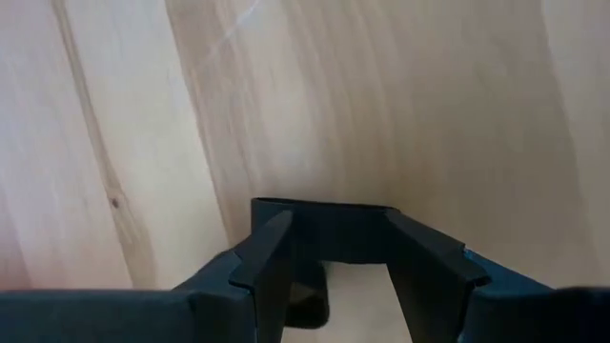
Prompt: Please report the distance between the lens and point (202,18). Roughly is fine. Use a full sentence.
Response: The estimated depth of point (202,18) from the camera is 12 cm.

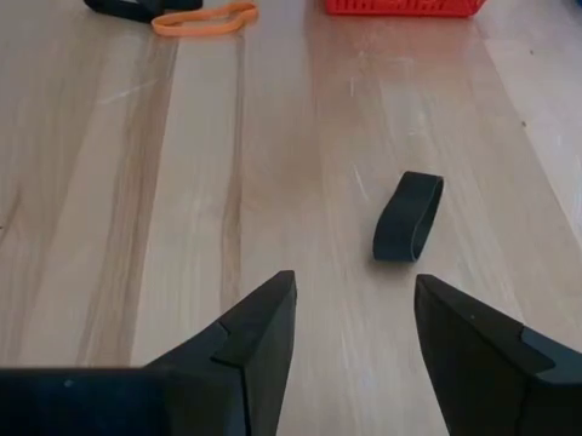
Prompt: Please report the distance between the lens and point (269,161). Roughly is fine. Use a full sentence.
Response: The estimated depth of point (269,161) from the camera is 24 cm.

